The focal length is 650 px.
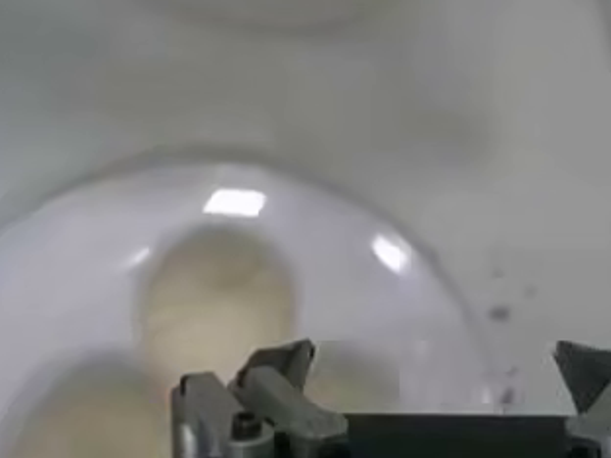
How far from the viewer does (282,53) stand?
1.396 feet

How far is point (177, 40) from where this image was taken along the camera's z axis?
16.02 inches

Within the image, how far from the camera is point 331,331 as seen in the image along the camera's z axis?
1.228ft

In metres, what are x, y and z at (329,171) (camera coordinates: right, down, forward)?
(0.016, -0.036, 0.410)

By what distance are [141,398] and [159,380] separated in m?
0.01

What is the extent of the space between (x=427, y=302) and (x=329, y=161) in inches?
4.28

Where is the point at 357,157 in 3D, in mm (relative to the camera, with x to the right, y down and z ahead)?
(34, -46, 419)

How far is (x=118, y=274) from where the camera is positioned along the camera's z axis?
34.7cm

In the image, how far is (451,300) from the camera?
1.235 feet

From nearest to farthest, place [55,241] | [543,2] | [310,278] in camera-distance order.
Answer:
1. [55,241]
2. [310,278]
3. [543,2]

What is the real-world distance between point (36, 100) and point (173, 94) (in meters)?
0.07

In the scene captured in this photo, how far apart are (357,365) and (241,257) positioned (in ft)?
0.29

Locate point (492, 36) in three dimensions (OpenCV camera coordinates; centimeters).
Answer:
(14.5, -15.0, 48.4)

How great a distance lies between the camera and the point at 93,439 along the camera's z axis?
1.075 feet

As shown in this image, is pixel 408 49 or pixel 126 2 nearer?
pixel 126 2

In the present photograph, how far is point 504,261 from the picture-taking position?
0.43 metres

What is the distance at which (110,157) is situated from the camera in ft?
1.23

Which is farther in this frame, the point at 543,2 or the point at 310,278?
the point at 543,2

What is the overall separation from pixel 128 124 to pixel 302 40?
127mm

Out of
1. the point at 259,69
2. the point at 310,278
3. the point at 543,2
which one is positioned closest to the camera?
the point at 310,278

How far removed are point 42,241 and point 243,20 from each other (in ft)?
0.60

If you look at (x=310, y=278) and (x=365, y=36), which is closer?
(x=310, y=278)

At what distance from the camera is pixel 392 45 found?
17.83 inches
